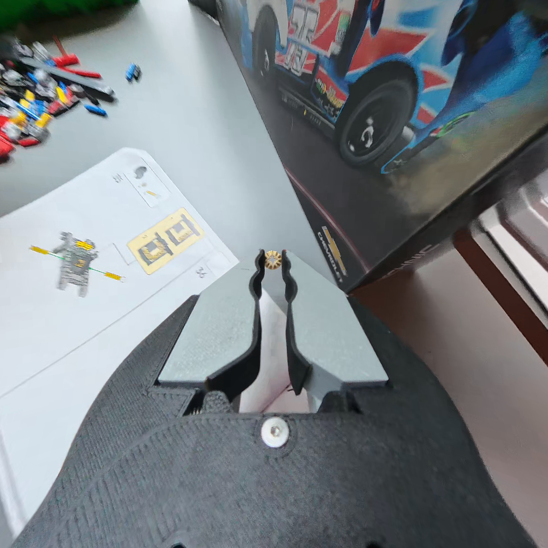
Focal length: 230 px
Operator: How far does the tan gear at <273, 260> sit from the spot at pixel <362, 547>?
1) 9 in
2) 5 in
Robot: 2
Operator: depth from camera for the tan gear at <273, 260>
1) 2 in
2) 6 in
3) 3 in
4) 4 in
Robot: 2
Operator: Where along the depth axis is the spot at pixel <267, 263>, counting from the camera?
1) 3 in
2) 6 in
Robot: 2
